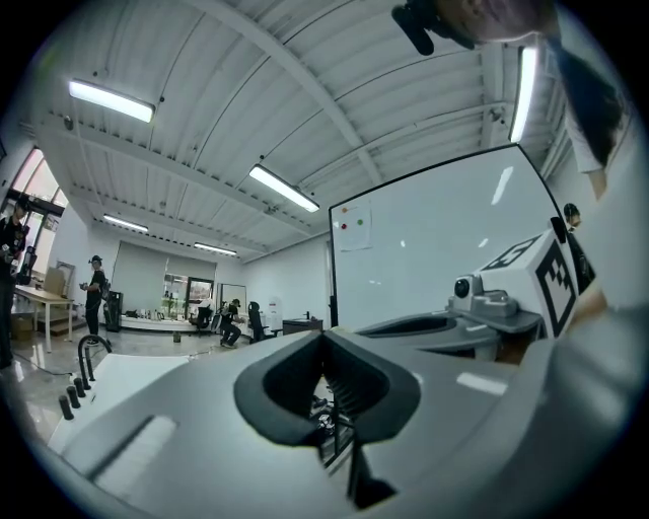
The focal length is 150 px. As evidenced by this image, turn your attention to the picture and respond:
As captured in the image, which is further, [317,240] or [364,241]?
[317,240]

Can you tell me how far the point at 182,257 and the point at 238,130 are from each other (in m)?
4.443

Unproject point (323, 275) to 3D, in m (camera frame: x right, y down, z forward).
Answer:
(0.009, 0.327, 3.432)

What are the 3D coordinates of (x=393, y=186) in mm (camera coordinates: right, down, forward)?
(367, -392, 713)

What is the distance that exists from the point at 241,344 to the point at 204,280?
246.5 centimetres

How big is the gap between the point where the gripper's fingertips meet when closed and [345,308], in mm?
685

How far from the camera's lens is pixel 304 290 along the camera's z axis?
3.623 meters

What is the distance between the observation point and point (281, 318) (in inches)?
149.24

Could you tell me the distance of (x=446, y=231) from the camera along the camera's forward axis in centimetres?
53.8

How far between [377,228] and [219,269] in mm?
5070

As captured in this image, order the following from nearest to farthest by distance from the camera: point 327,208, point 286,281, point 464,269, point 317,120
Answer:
point 464,269, point 317,120, point 327,208, point 286,281

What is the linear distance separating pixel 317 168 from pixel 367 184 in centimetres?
88.1

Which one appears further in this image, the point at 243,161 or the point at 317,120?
the point at 243,161

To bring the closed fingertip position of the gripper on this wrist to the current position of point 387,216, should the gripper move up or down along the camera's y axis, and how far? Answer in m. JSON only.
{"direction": "up", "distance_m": 0.274}

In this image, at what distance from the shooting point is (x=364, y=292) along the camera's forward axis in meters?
0.716

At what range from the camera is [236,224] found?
10.691 ft

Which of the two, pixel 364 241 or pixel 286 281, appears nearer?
pixel 364 241

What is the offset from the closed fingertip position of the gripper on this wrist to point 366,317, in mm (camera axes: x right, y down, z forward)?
(195, 216, 574)

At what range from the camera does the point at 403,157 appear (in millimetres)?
1749

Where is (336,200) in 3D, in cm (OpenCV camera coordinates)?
(22.7, -110.0, 265.8)

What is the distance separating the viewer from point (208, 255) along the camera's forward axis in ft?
14.405

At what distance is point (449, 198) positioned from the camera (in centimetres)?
54.0

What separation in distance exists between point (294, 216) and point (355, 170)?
5.219 ft

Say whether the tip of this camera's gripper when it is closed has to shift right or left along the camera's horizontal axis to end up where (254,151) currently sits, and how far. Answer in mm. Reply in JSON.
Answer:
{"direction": "left", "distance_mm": 884}

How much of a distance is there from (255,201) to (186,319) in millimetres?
4547

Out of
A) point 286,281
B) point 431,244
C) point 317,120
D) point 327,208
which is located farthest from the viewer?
point 286,281

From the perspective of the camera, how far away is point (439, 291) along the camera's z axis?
0.520 metres
